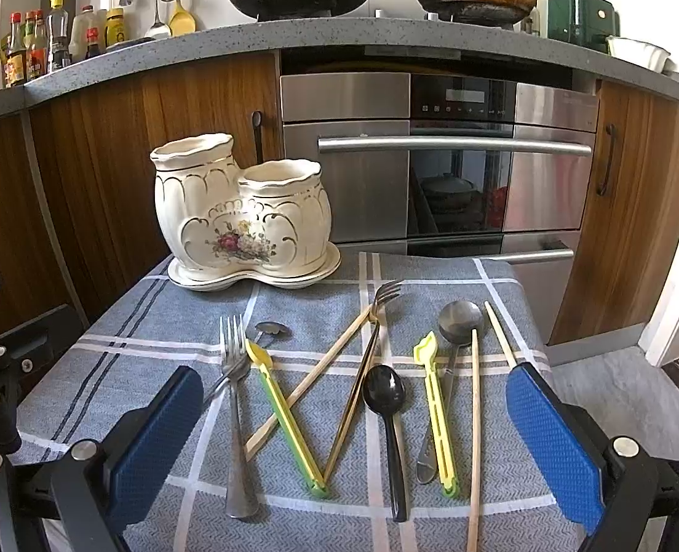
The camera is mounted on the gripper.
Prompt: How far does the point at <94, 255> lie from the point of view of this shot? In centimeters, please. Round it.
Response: About 62 centimeters

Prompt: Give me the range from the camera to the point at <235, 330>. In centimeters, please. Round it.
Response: About 33 centimeters

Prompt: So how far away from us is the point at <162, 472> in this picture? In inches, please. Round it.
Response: About 3 inches

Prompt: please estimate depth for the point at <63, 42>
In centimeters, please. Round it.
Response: About 60 centimeters

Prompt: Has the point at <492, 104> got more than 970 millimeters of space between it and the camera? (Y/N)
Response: N

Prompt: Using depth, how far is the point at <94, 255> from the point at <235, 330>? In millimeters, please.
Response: About 477 millimeters

